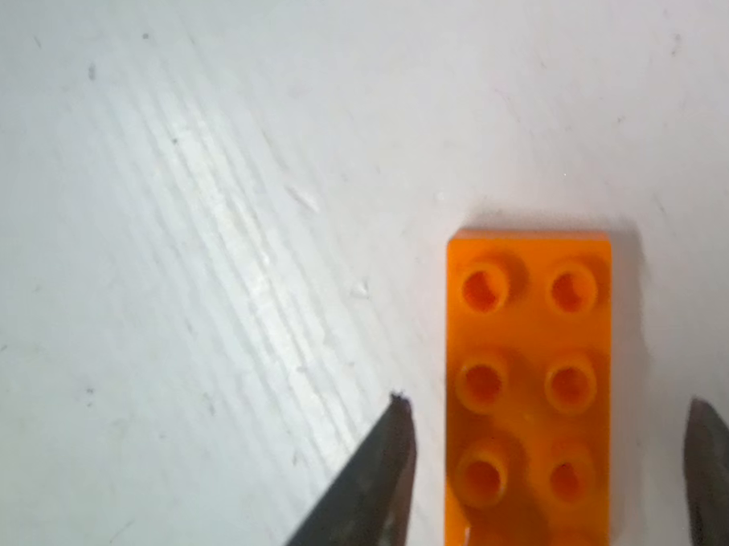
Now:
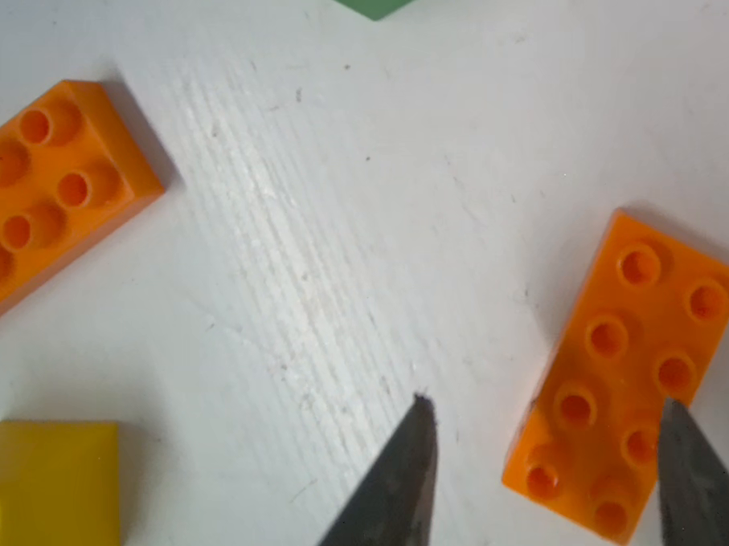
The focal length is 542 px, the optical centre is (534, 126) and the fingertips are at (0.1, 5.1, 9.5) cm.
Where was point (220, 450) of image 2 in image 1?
[21, 492]
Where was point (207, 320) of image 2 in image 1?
out of view
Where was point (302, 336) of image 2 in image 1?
[110, 353]
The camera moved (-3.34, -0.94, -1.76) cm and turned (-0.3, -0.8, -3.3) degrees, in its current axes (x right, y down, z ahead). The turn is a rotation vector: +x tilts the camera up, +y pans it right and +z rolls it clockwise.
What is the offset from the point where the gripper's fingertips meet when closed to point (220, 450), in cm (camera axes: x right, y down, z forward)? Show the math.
Match in image 1: (21, 492)
Lens distortion: small
Without the rotation = (21, 492) rotated by (0.3, 0.8, 3.3) degrees = (17, 454)
Shift in x = 17 - 220 = -203 px
Pixels from centre = 17 - 534 = -517 px
Depth = (focal length · move right - pixels from centre · move ahead) / shift = (542 · (-3.34) - (-517) · (-1.76)) / (-203) = (-1810.28 - 909.92) / (-203) = -2720.2 / (-203) = 13.4 cm
Right of the camera ≈ -7.8 cm
Down from the camera ≈ 7.5 cm
From the fingertips = (right, down, depth) - fingertips = (-7.8, 7.5, 13.4) - (0.1, 5.1, 9.5) = (-7.9, 2.4, 3.9) cm
Between the fingers? no
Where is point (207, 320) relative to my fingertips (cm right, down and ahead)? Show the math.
Match in image 1: out of view, so can't triangulate
Depth by eye ≈ 13.4 cm
Right of the camera ≈ -8.1 cm
Down from the camera ≈ 4.5 cm
From the fingertips = (right, down, depth) - fingertips = (-8.1, 4.5, 13.4) - (0.1, 5.1, 9.5) = (-8.2, -0.6, 3.9) cm
Between the fingers? no
